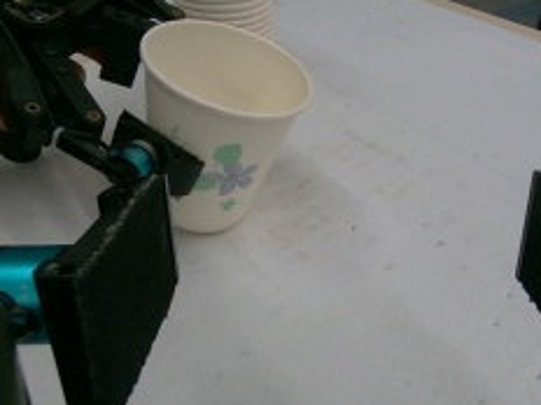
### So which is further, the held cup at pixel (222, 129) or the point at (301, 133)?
point at (301, 133)

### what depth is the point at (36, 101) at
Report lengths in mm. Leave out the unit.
200

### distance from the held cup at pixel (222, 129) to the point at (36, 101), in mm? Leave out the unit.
71

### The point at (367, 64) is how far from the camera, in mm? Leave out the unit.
415

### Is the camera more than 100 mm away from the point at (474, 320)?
Yes

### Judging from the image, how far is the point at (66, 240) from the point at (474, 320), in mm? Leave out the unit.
201

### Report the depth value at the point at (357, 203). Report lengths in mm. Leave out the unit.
275

